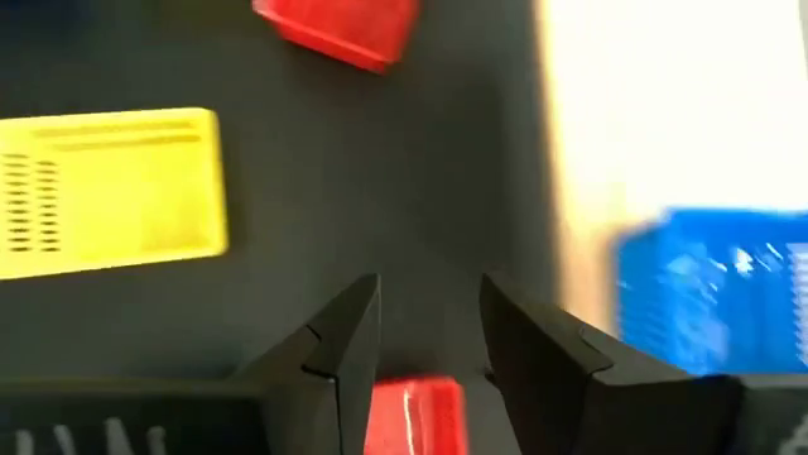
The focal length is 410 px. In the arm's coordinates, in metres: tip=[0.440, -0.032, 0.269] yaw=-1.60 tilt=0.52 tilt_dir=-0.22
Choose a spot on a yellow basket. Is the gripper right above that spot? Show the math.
Yellow basket: at (114, 194)
Where the gripper would land: (382, 289)
Gap right in the image ≈ -0.233 m
Gap up in the image ≈ 0.080 m
Image right, in the arm's axes = (cos(yaw), sin(yaw)) = (cos(-1.60), sin(-1.60)) = (-0.029, -1.000)
Image up, in the arm's axes = (-sin(yaw), cos(yaw)) = (1.000, -0.029)
Move = gap right * image right + gap up * image up = -0.233 * (-0.029, -1.000) + 0.080 * (1.000, -0.029) = (0.087, 0.231) m
Target = tip + move = (0.440, -0.032) + (0.087, 0.231) = (0.527, 0.199) m
Distance to move = sqrt(0.087^2 + 0.231^2) = 0.247 m
Lined up (within 0.02 m)? 0.247 >= 0.02, so no
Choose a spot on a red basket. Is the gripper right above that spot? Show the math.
Red basket: at (351, 29)
Where the gripper would land: (382, 289)
Gap right in the image ≈ -0.033 m
Gap up in the image ≈ 0.249 m
Image right, in the arm's axes = (cos(yaw), sin(yaw)) = (cos(-1.60), sin(-1.60)) = (-0.029, -1.000)
Image up, in the arm's axes = (-sin(yaw), cos(yaw)) = (1.000, -0.029)
Move = gap right * image right + gap up * image up = -0.033 * (-0.029, -1.000) + 0.249 * (1.000, -0.029) = (0.250, 0.026) m
Target = tip + move = (0.440, -0.032) + (0.250, 0.026) = (0.690, -0.006) m
Distance to move = sqrt(0.250^2 + 0.026^2) = 0.251 m
Lined up (within 0.02 m)? 0.251 >= 0.02, so no
